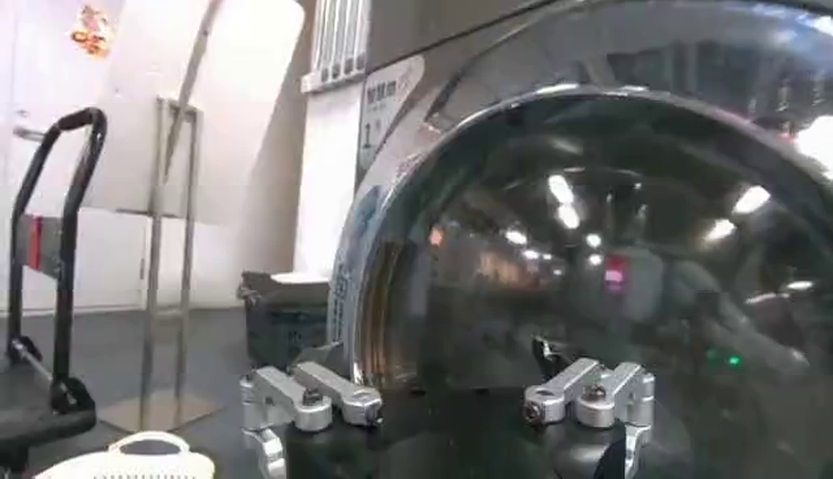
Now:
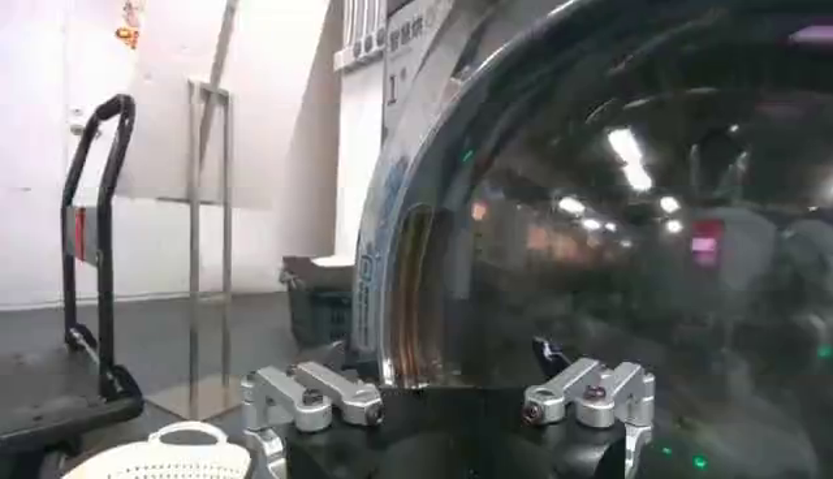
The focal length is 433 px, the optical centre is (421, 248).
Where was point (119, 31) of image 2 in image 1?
[75, 35]
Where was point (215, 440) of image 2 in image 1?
[177, 450]
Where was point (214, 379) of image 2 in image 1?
[167, 393]
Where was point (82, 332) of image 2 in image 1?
[26, 344]
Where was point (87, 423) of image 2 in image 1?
[39, 436]
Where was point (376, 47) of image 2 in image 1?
[344, 75]
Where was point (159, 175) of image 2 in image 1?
[121, 186]
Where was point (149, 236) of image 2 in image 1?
[96, 245]
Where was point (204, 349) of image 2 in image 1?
[155, 364]
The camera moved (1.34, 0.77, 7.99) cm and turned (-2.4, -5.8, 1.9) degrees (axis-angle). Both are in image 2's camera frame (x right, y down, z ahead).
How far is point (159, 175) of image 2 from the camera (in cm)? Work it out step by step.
In image 1: (121, 186)
Lens distortion: small
Without the rotation = (121, 186) rotated by (2.4, 5.8, -1.9) degrees = (178, 181)
Parallax in x = 178 - 159 = 19 px
Pixels from centre = 178 - 421 = -243 px
Depth = (focal length · move right - pixels from centre · move ahead) / parallax = (433 · 1.34 - (-243) · 7.99) / 19 = (580.22 - (-1941.57)) / 19 = 2521.79 / 19 = 132.7 cm
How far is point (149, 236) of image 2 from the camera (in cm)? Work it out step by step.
In image 1: (96, 245)
Lens distortion: small
Without the rotation = (96, 245) rotated by (2.4, 5.8, -1.9) degrees = (159, 237)
Parallax in x = 159 - 149 = 10 px
Pixels from centre = 159 - 421 = -262 px
Depth = (focal length · move right - pixels from centre · move ahead) / parallax = (433 · 1.34 - (-262) · 7.99) / 10 = (580.22 - (-2093.38)) / 10 = 2673.6 / 10 = 267.4 cm
